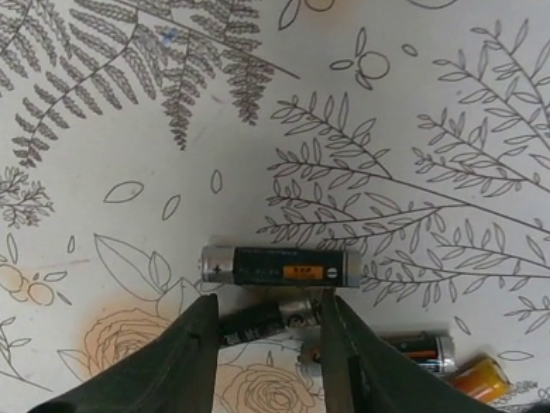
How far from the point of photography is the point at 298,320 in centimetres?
15.2

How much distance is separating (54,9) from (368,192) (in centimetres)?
8.8

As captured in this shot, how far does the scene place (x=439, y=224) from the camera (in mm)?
142

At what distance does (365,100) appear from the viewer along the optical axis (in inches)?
5.21

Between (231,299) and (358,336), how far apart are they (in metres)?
0.06

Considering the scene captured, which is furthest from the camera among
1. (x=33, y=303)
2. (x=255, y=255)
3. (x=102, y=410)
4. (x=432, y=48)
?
(x=33, y=303)

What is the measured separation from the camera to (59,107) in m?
0.14

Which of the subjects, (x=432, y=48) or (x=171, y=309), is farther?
(x=171, y=309)

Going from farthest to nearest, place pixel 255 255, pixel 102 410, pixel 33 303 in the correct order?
pixel 33 303 → pixel 255 255 → pixel 102 410

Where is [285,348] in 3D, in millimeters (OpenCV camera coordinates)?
(3, 42, 162)

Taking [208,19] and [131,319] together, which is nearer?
[208,19]

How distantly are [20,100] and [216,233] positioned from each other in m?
0.06

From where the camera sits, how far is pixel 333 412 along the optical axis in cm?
11.5

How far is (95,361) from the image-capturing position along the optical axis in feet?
0.57

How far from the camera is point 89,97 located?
14.1 centimetres

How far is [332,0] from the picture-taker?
4.93 inches

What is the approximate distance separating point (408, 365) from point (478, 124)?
0.06 metres

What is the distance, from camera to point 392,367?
9.3cm

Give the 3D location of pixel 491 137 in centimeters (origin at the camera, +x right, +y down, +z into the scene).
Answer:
(5.1, -1.6, 13.2)

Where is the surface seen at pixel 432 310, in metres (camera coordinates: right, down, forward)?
(0.043, 0.029, 0.151)

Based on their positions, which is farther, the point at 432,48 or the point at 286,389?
the point at 286,389

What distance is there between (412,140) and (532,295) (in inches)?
2.13

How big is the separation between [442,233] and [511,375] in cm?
5.0
